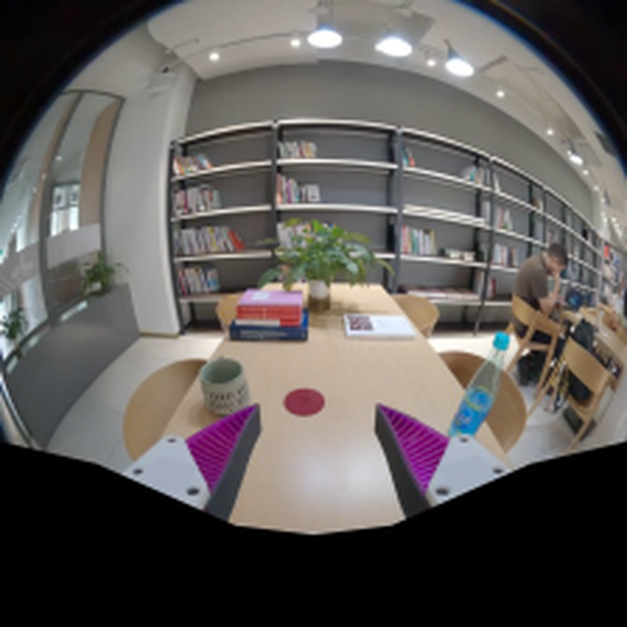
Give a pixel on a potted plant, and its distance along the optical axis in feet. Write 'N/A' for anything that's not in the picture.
x=317, y=258, 2.8 ft
